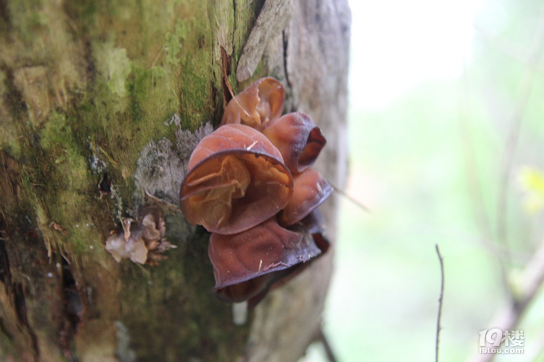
**Question:** What distance is the wood ear mushroom seen at (257, 194) from the camera at?
A) 4.8in
B) 7.4in
**Answer:** B

**Question:** Camera distance of the mushroom cap seen at (257, 259)?
A) 10.6in
B) 7.0in
**Answer:** B

**Question:** Estimate depth: the surface at (76, 234).
A) 7.6in
B) 3.7in
**Answer:** A

**Question:** what is distance of the surface at (47, 226) to the camera
A) 70.6in
B) 15.9in
C) 7.5in
D) 33.5in
**Answer:** C

**Question:** Tell me the distance between the camera and the surface at (114, 261).
A) 16.1in
B) 7.9in
**Answer:** B

